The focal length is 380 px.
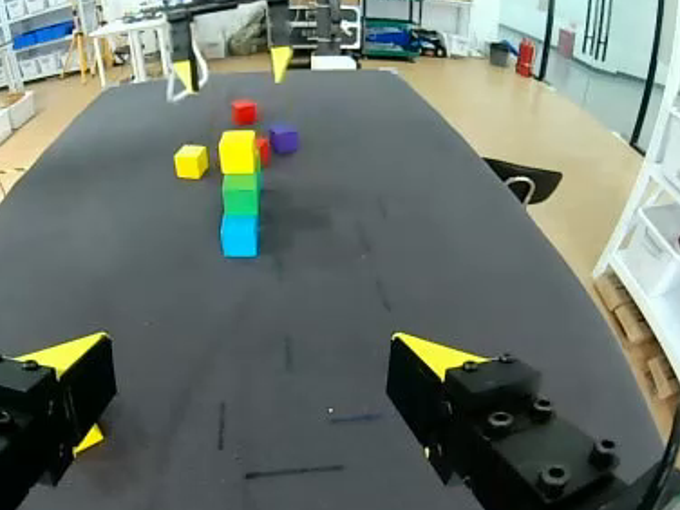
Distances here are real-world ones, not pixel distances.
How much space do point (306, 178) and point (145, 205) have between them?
19.1cm

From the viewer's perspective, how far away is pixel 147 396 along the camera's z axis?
227mm

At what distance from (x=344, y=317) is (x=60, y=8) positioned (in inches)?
187.78

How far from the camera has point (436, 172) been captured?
480 mm

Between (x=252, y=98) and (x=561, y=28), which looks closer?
(x=252, y=98)

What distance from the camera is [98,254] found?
32.0 centimetres

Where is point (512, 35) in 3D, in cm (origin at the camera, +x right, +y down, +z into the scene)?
(244.4, -273.1, 408.4)

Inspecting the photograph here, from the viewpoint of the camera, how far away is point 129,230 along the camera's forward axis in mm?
351

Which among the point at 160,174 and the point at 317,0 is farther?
the point at 317,0

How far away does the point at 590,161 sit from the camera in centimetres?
229.7

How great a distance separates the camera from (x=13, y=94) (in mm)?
2301

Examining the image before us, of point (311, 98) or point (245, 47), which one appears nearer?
point (311, 98)

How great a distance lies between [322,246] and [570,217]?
189.1cm

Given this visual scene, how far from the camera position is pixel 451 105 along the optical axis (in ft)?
9.17

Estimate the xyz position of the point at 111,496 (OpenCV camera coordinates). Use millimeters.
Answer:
(-126, 155, 168)

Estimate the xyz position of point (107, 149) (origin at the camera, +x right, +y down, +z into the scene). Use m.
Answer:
(-0.343, -0.154, 0.478)

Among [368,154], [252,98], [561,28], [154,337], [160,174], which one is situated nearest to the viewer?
[154,337]

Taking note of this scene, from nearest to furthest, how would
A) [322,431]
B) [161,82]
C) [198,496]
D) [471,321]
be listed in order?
[198,496] < [322,431] < [471,321] < [161,82]

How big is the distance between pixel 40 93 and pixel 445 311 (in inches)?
174.67

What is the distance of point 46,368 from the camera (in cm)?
6.3

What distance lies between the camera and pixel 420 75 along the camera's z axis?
339.1 centimetres

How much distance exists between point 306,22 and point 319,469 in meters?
3.96

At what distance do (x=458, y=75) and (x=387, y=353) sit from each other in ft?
13.00
